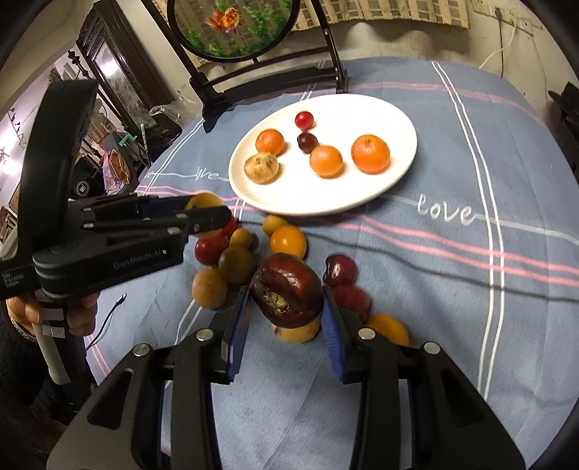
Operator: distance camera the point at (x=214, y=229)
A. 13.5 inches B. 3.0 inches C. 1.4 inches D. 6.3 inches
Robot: D
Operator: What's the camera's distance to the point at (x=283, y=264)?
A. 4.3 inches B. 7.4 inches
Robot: A
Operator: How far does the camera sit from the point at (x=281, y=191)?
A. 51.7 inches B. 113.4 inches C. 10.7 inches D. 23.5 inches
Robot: C
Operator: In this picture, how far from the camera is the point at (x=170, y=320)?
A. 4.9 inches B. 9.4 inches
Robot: B
